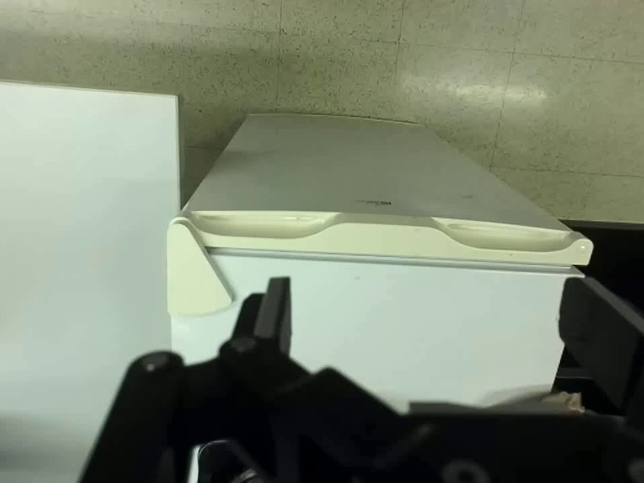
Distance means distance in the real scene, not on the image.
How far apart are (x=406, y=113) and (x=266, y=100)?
35.3cm

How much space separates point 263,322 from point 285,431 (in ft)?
0.125

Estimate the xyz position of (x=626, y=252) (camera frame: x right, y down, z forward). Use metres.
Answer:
(0.761, 0.028, 1.211)

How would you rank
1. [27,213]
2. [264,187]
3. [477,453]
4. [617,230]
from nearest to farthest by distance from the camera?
[477,453] < [264,187] < [27,213] < [617,230]

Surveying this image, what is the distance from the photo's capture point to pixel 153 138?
0.660 metres

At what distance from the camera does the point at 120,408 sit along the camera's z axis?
9.6 cm

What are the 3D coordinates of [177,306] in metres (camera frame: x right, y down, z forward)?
(-0.168, 0.076, 0.577)

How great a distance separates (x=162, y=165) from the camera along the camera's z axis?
67.4 cm

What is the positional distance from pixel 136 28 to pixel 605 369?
1273 millimetres

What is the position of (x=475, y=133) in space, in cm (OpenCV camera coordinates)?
(39.6, -28.0, 126.3)

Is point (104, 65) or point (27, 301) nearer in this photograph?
point (27, 301)

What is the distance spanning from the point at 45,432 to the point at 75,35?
34.58 inches

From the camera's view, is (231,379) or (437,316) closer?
(231,379)

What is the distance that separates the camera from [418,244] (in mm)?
545

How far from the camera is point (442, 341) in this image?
0.595 metres

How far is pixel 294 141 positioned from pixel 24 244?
0.468 m

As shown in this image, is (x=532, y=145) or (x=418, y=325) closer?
(x=418, y=325)

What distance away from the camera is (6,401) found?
811mm

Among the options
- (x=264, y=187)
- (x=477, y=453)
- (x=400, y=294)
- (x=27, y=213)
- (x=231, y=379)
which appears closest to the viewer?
(x=477, y=453)

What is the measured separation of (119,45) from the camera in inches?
46.48

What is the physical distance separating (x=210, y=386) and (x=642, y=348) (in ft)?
0.351

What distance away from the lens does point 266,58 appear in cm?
119.6

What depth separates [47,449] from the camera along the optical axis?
0.844m
